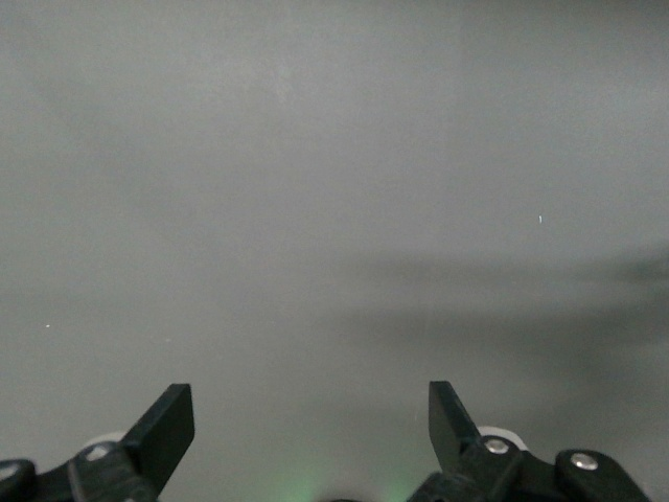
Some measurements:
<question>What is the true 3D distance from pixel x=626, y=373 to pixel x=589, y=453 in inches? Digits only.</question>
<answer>23.5</answer>
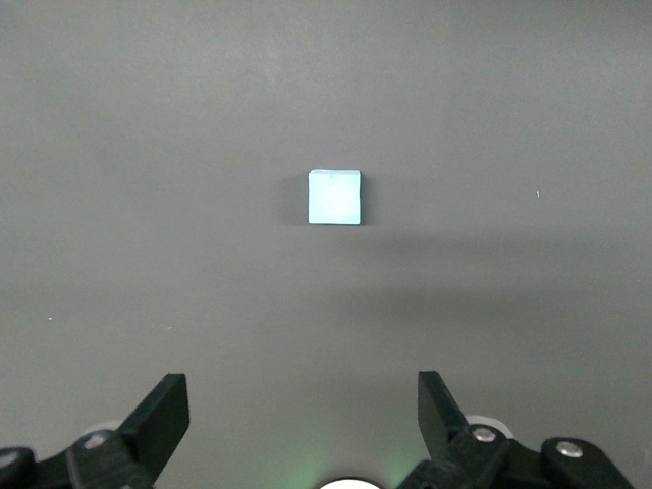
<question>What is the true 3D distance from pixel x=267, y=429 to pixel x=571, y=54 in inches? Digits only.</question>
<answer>26.1</answer>
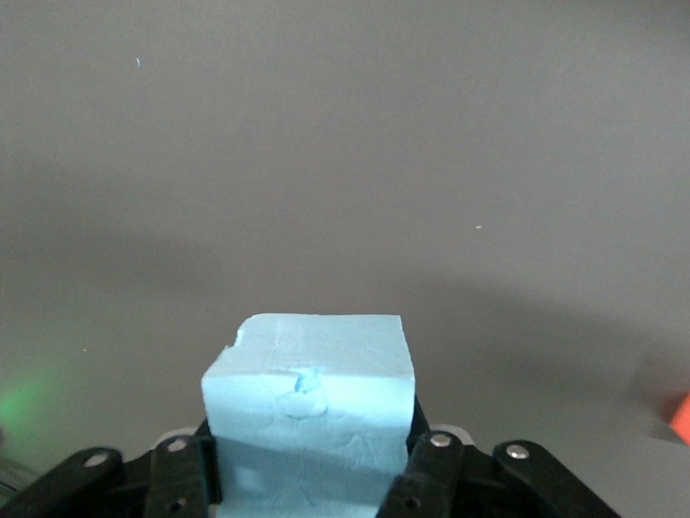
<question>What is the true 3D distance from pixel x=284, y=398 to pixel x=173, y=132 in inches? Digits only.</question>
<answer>16.6</answer>
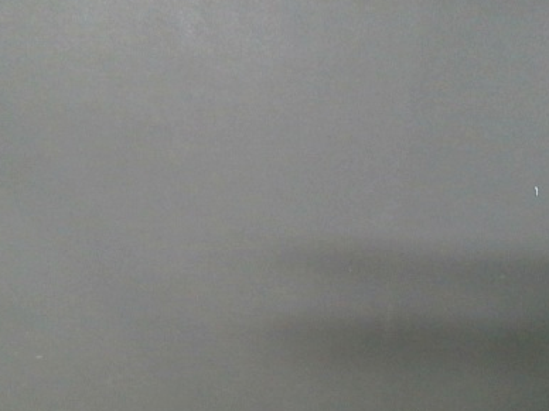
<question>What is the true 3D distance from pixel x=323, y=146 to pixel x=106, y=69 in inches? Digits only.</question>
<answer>8.7</answer>
